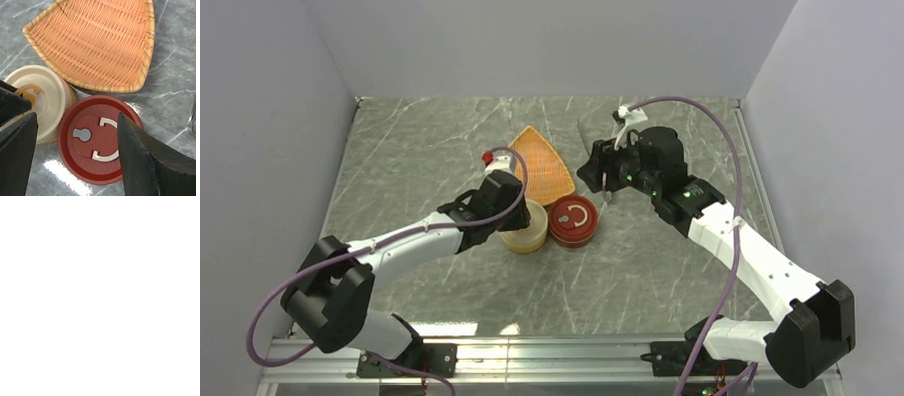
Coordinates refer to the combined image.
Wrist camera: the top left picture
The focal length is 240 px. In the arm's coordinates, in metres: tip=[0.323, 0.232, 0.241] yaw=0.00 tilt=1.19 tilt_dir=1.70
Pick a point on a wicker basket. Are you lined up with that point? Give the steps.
Wicker basket: at (98, 36)
Spot straight below the gripper: (129, 143)
Gap right in the picture ≈ -0.043 m
Gap up in the picture ≈ 0.181 m
Picture right, in the arm's axes = (cos(yaw), sin(yaw)) = (cos(0.00), sin(0.00)) = (1.000, 0.000)
Picture up, in the arm's axes = (-sin(yaw), cos(yaw)) = (0.000, 1.000)
Move = gap right × picture right + gap up × picture up = -0.043 × (1.000, 0.000) + 0.181 × (0.000, 1.000) = (-0.043, 0.181) m
Goal = tip + move = (0.323, 0.232) + (-0.043, 0.181) = (0.280, 0.413) m
Length of the move = √((-0.043)² + 0.181²) = 0.186 m
Lined up (within 0.02 m)? 0.186 ≥ 0.02, so no
